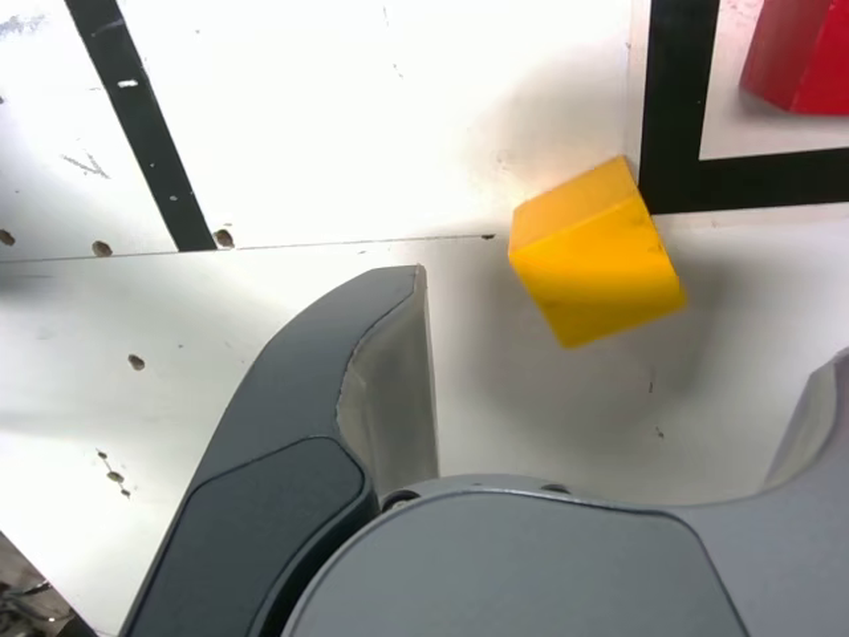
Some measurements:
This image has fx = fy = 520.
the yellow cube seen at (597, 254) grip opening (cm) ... 4
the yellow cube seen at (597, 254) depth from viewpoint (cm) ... 15
